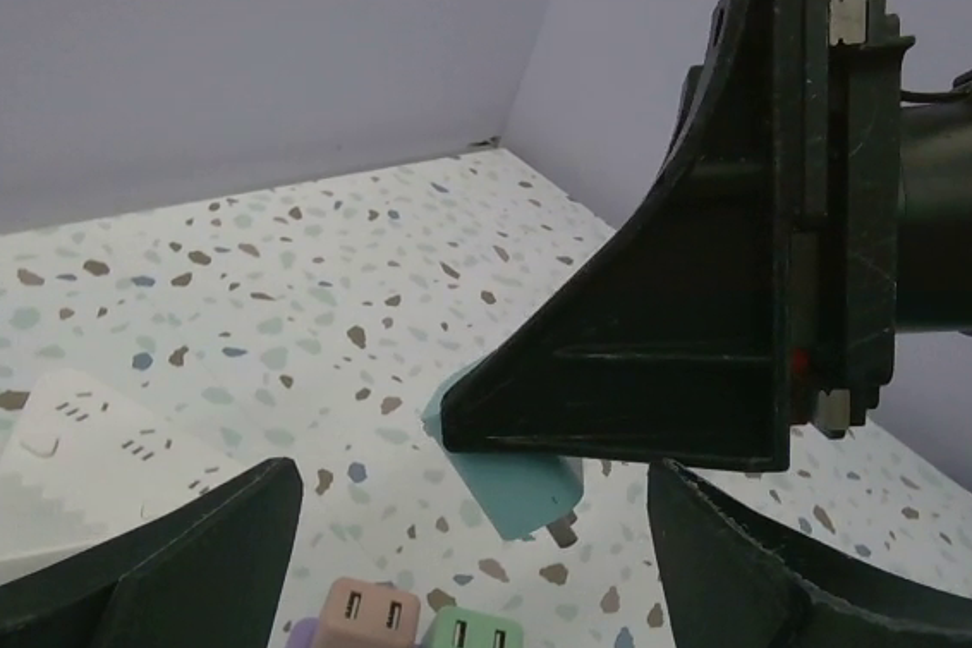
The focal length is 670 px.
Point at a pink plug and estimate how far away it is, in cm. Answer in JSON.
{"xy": [363, 641], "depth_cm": 27.6}
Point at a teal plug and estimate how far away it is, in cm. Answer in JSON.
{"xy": [526, 492], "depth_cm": 17.9}
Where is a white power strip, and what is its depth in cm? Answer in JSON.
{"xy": [91, 466], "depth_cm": 32.5}
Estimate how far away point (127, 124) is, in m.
0.518
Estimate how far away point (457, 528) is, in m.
0.419
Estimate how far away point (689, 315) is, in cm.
14.9
